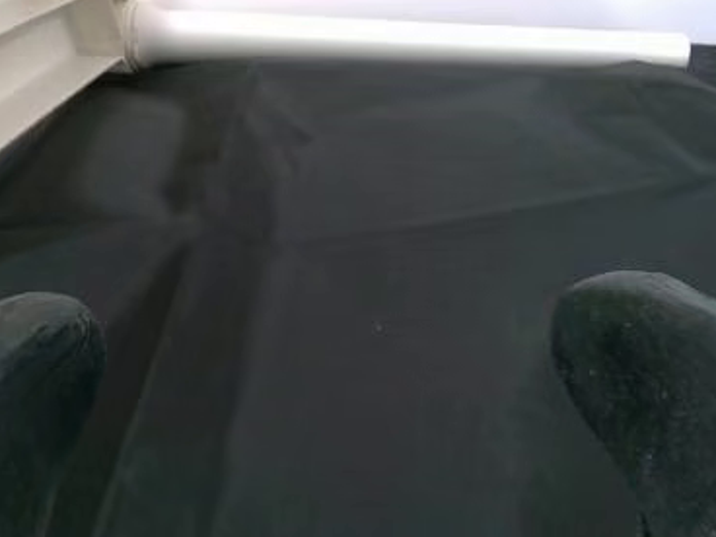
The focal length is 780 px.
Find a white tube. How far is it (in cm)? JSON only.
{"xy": [160, 34], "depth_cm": 53.1}
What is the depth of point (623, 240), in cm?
26.8
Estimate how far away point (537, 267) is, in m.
0.25
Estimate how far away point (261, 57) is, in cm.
53.1
